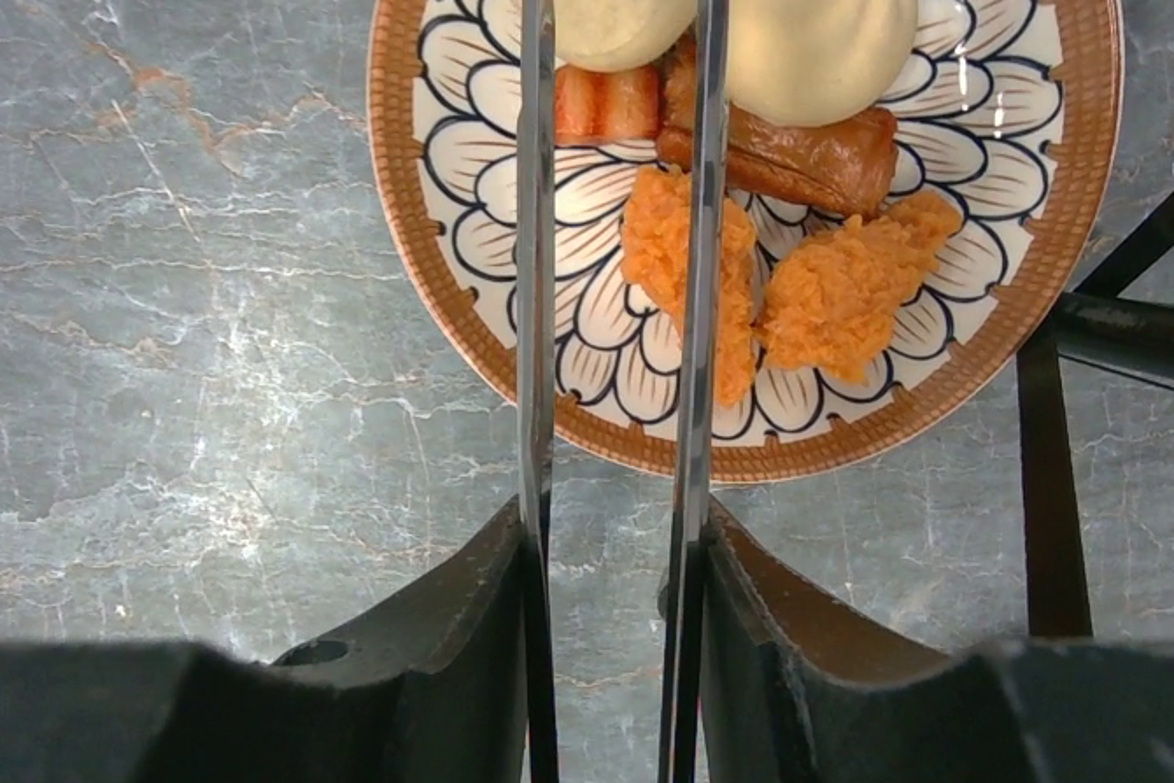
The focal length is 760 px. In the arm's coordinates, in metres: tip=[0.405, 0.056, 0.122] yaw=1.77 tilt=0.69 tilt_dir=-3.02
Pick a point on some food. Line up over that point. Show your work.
Food: at (845, 289)
Going straight down, the gripper lands at: (601, 427)
Error right in the picture ≈ 0.068 m
Error up in the picture ≈ 0.040 m
Picture right, in the arm's axes = (cos(yaw), sin(yaw)) = (cos(1.77), sin(1.77)) = (-0.198, 0.980)
Picture up, in the arm's axes = (-sin(yaw), cos(yaw)) = (-0.980, -0.198)
Move = error right × picture right + error up × picture up = 0.068 × (-0.198, 0.980) + 0.040 × (-0.980, -0.198) = (-0.053, 0.059) m
Target = tip + move = (0.405, 0.056) + (-0.053, 0.059) = (0.352, 0.115) m
Distance to move = √((-0.053)² + 0.059²) = 0.079 m
Lined up to begin with (within 0.02 m)? 0.079 ≥ 0.02, so no
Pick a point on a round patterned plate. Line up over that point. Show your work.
Round patterned plate: at (410, 263)
Going straight down, the gripper lands at: (601, 427)
Error right in the picture ≈ -0.052 m
Error up in the picture ≈ 0.048 m
Picture right, in the arm's axes = (cos(yaw), sin(yaw)) = (cos(1.77), sin(1.77)) = (-0.198, 0.980)
Picture up, in the arm's axes = (-sin(yaw), cos(yaw)) = (-0.980, -0.198)
Move = error right × picture right + error up × picture up = -0.052 × (-0.198, 0.980) + 0.048 × (-0.980, -0.198) = (-0.037, -0.060) m
Target = tip + move = (0.405, 0.056) + (-0.037, -0.060) = (0.368, -0.004) m
Distance to move = √((-0.037)² + (-0.060)²) = 0.070 m
Lined up to begin with (within 0.02 m)? 0.070 ≥ 0.02, so no
